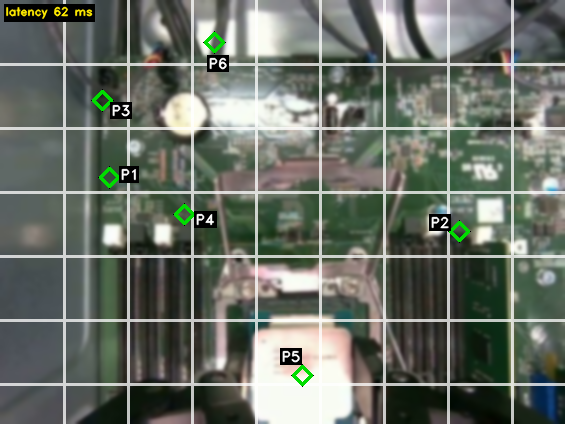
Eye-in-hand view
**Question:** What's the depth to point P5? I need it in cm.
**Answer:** about 14.7 cm

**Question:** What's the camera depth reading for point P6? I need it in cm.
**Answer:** about 18.0 cm

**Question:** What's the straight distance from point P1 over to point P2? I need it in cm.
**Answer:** about 15.8 cm

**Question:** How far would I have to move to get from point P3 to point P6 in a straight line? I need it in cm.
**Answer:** about 6.4 cm

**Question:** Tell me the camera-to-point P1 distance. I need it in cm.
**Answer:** about 16.0 cm

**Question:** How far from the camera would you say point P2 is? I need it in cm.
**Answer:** about 14.9 cm

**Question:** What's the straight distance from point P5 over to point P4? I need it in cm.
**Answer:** about 8.8 cm

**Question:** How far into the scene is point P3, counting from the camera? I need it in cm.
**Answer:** about 15.6 cm

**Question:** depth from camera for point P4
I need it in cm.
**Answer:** about 16.2 cm

